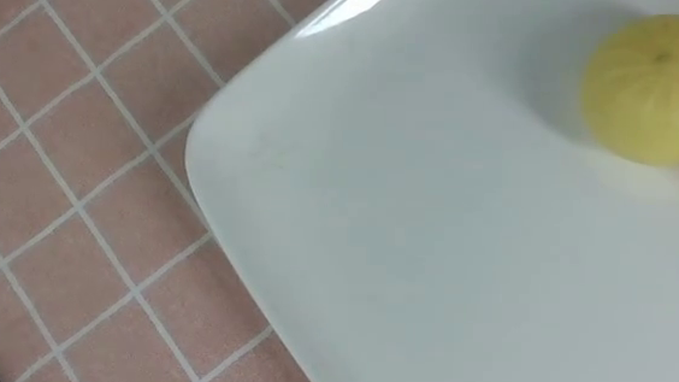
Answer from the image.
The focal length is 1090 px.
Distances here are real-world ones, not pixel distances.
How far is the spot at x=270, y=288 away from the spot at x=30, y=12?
Around 18.6 cm.

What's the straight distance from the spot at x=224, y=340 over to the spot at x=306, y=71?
Best guess: 11.5 cm.

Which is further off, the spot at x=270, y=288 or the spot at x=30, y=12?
I'd go with the spot at x=30, y=12.

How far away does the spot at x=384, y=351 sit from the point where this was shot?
About 40.9 cm from the camera.

